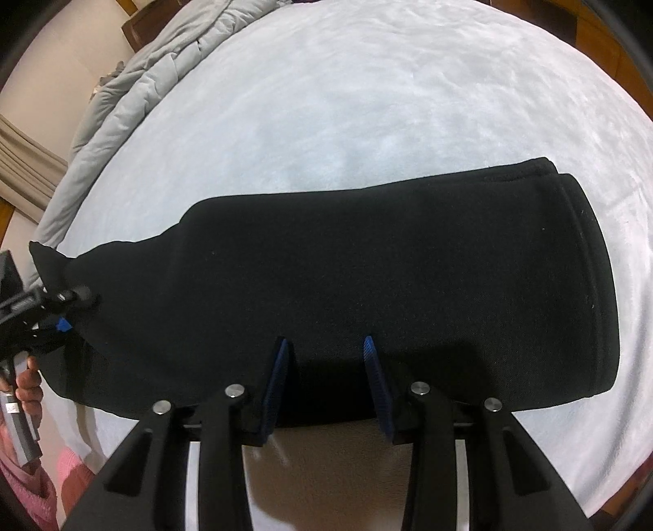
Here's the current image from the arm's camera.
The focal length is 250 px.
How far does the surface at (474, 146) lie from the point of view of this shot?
12.6 centimetres
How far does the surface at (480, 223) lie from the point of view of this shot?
11.0 centimetres
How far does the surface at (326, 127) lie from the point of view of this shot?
17.6 centimetres
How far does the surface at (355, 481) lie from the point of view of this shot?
9.1 centimetres
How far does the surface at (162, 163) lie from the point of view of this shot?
28.2 centimetres
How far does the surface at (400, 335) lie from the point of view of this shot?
10.8 centimetres
